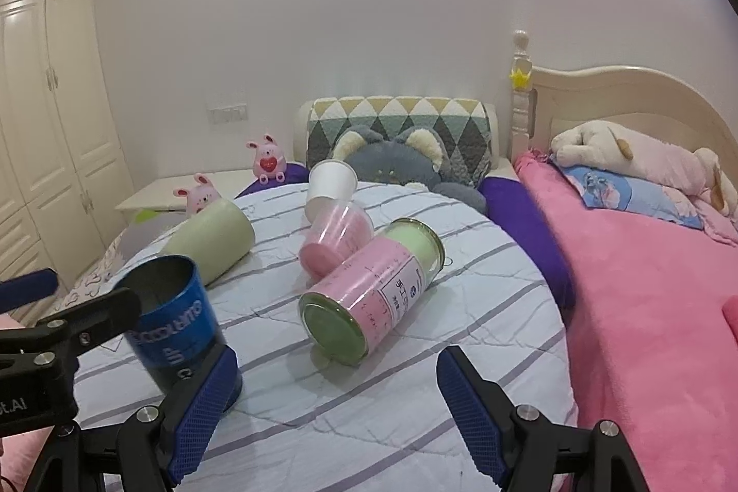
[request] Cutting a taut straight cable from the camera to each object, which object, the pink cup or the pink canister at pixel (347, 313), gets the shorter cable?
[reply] the pink canister
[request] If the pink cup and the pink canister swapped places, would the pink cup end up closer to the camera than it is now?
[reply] yes
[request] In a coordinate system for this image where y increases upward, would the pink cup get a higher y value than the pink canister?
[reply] yes
